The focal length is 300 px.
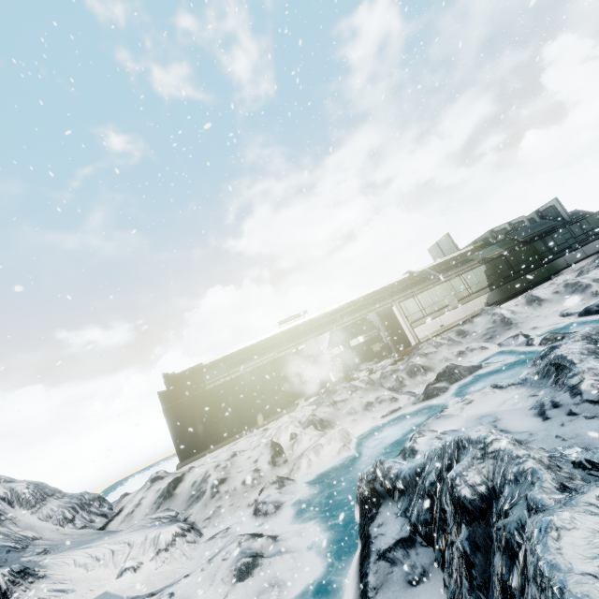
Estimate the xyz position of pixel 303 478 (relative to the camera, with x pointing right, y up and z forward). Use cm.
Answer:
(12, -497, 830)

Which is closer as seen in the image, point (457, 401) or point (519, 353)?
point (457, 401)

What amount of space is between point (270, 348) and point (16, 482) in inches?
561

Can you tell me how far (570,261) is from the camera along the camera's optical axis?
67.7ft

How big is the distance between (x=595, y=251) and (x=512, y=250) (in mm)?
6504

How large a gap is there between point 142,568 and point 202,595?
8.87 feet

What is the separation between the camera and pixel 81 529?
30.9ft

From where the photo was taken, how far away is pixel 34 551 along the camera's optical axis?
297 inches

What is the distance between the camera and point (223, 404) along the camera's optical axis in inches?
611

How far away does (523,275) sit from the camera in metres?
19.9

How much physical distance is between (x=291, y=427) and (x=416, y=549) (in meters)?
7.86

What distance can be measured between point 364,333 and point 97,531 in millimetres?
21280

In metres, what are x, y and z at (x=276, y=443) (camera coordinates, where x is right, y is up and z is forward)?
(-0.80, -5.04, 10.51)

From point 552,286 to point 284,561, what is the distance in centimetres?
1985

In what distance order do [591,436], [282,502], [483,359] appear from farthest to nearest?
[483,359], [282,502], [591,436]

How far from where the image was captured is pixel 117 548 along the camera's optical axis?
722cm

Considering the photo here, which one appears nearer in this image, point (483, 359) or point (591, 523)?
point (591, 523)

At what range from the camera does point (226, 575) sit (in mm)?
5004

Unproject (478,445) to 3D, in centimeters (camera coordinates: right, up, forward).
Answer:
(199, -161, 332)

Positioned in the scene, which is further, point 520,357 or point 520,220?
point 520,220

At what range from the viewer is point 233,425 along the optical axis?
50.2 ft

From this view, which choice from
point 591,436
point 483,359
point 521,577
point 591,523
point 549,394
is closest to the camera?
point 591,523

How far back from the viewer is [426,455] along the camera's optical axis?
14.6 ft
